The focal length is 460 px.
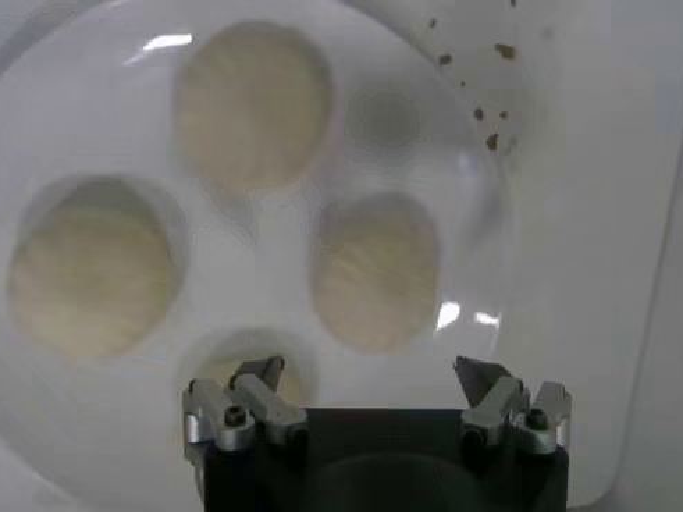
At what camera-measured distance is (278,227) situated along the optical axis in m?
0.28

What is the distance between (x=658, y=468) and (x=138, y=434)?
0.38 metres

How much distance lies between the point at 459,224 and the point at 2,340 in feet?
0.90

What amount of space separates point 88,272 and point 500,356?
0.895ft

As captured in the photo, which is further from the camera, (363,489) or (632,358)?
(632,358)

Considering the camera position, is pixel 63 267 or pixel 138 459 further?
pixel 138 459

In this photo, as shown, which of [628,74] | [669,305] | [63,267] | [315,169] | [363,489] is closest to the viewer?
[363,489]

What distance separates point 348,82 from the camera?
0.842 ft

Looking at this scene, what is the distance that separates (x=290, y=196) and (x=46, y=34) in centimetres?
15.1

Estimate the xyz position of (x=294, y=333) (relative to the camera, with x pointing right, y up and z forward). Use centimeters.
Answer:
(-3.0, -5.0, 29.3)

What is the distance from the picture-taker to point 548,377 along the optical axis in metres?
0.34

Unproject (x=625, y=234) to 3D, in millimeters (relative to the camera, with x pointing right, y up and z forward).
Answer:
(210, 16, 332)

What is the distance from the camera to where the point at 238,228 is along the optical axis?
0.27 m

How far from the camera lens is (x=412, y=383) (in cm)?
31.8

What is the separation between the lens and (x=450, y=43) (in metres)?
0.28

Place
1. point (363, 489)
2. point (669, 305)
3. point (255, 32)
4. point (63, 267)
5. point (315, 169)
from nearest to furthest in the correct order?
point (363, 489) → point (63, 267) → point (255, 32) → point (315, 169) → point (669, 305)

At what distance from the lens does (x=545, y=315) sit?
0.33 meters

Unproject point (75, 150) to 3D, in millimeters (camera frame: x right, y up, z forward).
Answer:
(-140, 55, 241)

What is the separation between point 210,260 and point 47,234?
0.276 feet

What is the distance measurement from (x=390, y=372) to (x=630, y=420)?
221 mm

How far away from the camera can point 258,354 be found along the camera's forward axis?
0.29 m

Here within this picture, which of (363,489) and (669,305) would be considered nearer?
(363,489)

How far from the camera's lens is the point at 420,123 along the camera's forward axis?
26.7 centimetres
